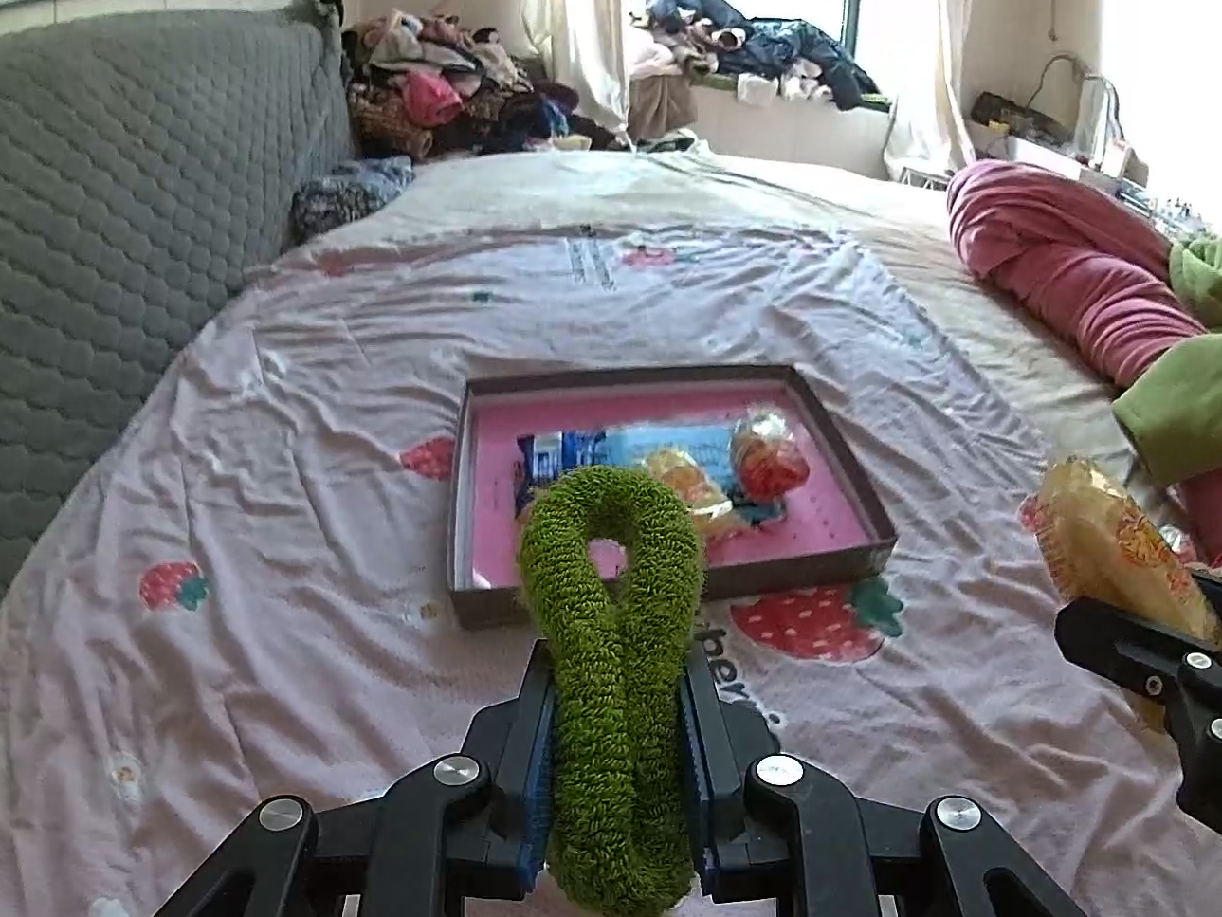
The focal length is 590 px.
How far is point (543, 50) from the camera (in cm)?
186.3
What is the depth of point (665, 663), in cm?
10.6
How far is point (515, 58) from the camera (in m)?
1.724
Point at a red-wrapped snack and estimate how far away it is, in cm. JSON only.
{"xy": [767, 458], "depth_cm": 40.9}
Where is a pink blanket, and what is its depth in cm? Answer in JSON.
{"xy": [1057, 244], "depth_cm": 67.2}
